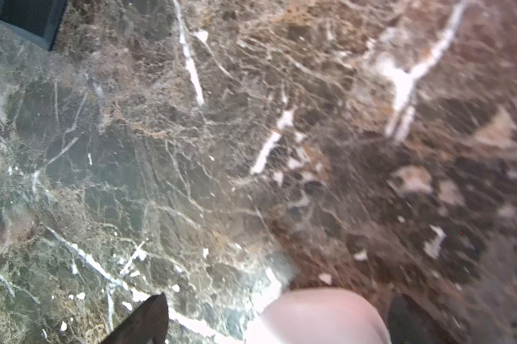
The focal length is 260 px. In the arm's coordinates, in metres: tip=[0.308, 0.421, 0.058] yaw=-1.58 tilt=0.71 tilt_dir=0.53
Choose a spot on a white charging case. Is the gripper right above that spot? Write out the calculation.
White charging case: pixel (321, 334)
Spot straight below the gripper: (305, 277)
Gap right in the picture ≈ 0.014 m
Gap up in the picture ≈ -0.012 m
Picture right, in the arm's axes = (cos(yaw), sin(yaw)) = (cos(-1.58), sin(-1.58)) = (-0.009, -1.000)
Picture up, in the arm's axes = (-sin(yaw), cos(yaw)) = (1.000, -0.009)
Move = gap right × picture right + gap up × picture up = 0.014 × (-0.009, -1.000) + (-0.012) × (1.000, -0.009) = (-0.012, -0.014) m
Target = tip + move = (0.308, 0.421) + (-0.012, -0.014) = (0.296, 0.407) m
Distance to move = √((-0.012)² + (-0.014)²) = 0.018 m
Lined up (within 0.02 m)? 0.018 < 0.02, so yes
